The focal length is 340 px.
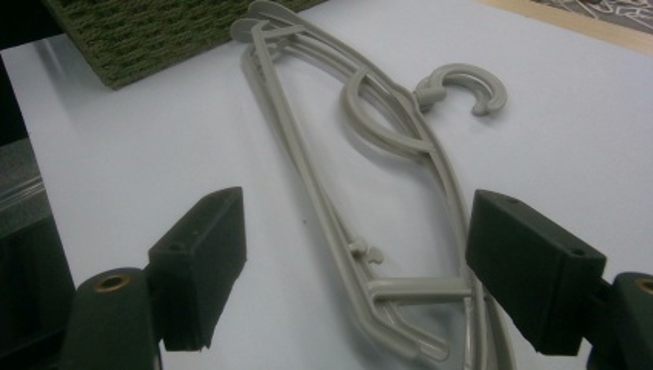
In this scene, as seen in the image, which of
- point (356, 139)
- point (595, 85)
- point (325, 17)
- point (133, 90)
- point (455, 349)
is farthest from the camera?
point (325, 17)

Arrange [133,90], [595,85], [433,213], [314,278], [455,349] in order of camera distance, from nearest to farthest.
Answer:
[455,349] → [314,278] → [433,213] → [595,85] → [133,90]

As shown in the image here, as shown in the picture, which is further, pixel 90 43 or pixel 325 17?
pixel 325 17

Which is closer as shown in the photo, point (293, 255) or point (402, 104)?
point (293, 255)

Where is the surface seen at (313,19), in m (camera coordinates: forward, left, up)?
(0.418, 0.016, 0.207)

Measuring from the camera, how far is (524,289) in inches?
3.05

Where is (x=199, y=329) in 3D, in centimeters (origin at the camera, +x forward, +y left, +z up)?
(6.9, 2.6, -3.0)

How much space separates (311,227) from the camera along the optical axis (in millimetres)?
221

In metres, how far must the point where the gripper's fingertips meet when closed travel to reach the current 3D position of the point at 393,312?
0.09

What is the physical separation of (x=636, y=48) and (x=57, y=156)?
0.57 metres

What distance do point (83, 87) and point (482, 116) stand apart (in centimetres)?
40.1

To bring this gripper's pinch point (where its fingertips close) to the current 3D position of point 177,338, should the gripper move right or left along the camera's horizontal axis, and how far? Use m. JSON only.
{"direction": "left", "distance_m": 0.040}

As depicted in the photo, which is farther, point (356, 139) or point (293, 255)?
point (356, 139)

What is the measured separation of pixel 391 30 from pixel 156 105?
0.884 ft

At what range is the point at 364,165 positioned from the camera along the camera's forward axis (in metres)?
0.25

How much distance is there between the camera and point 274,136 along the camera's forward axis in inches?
11.11

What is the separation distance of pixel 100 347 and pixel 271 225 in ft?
0.58

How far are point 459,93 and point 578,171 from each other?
4.52 inches

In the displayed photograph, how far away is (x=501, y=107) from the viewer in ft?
0.91

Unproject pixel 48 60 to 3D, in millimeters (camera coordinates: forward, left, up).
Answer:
(397, 331, 148)

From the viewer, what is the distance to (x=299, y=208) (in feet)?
0.76

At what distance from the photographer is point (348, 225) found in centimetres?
22.0

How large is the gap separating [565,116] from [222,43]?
0.36m

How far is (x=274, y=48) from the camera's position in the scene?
1.167 feet

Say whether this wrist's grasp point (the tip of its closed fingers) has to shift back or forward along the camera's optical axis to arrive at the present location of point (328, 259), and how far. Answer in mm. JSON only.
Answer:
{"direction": "forward", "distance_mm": 93}

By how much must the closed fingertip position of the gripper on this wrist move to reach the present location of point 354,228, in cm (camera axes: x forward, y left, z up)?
(10.6, -1.0, -2.2)

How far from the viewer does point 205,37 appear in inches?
14.79
